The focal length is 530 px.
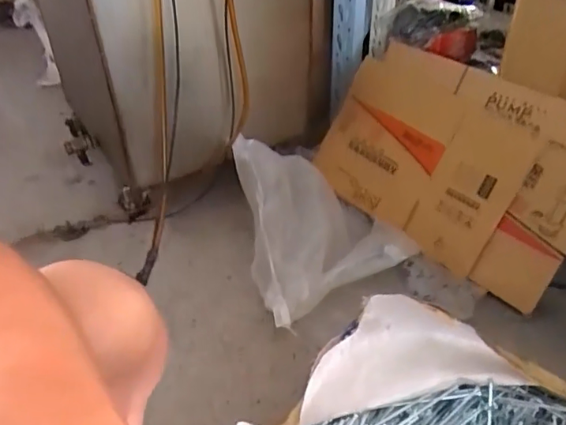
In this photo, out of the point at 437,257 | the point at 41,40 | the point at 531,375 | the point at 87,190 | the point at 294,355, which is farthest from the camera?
the point at 41,40

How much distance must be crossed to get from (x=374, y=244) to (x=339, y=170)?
0.304 meters

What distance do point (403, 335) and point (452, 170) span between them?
1.591 feet

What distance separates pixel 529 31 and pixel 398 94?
0.349 metres

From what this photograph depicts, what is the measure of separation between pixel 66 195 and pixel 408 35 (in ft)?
3.369

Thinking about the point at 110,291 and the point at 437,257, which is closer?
the point at 110,291

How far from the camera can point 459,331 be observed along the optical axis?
696 millimetres

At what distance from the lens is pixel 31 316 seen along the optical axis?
0.303 meters

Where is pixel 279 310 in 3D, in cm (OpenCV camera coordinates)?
(-0.5, 16.8, 89.4)

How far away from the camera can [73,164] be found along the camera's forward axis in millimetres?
1503

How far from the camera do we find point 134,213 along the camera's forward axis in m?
1.309

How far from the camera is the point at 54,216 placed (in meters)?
1.588

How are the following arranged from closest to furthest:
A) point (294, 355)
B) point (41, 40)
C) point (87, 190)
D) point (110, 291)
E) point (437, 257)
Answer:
1. point (110, 291)
2. point (294, 355)
3. point (437, 257)
4. point (87, 190)
5. point (41, 40)

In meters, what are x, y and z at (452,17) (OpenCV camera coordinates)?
(0.392, -0.448, 1.209)

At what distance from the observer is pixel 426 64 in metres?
1.166

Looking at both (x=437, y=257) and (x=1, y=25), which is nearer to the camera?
(x=437, y=257)

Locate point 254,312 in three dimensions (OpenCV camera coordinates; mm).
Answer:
(-54, 192, 1008)

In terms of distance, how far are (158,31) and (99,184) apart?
45.7cm

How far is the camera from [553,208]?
3.100ft

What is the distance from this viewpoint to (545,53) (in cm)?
92.4

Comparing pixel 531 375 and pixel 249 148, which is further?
pixel 249 148

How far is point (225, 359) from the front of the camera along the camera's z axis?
999 mm

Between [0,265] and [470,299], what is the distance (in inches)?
34.03
